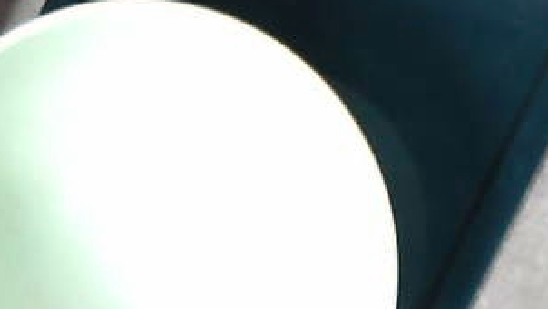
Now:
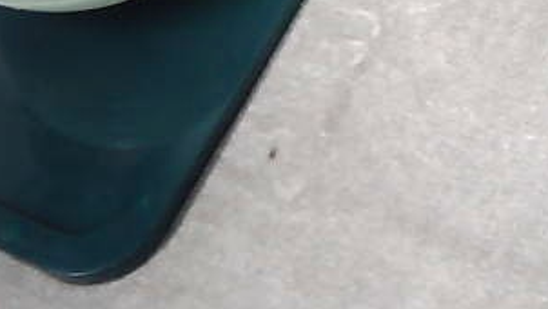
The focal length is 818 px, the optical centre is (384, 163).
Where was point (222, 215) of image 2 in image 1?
out of view
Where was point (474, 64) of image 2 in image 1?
out of view
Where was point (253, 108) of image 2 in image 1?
out of view
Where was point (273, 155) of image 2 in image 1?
out of view
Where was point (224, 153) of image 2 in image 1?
out of view
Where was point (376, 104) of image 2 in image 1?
out of view
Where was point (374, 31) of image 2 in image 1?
out of view
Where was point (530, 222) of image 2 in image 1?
out of view
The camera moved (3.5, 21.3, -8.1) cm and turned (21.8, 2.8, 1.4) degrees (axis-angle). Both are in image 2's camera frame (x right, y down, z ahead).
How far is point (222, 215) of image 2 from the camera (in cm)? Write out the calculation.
Match in image 1: out of view, so can't triangulate
Estimated depth: about 25.8 cm
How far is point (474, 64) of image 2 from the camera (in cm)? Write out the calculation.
Match in image 1: out of view, so can't triangulate
Estimated depth: about 27.4 cm
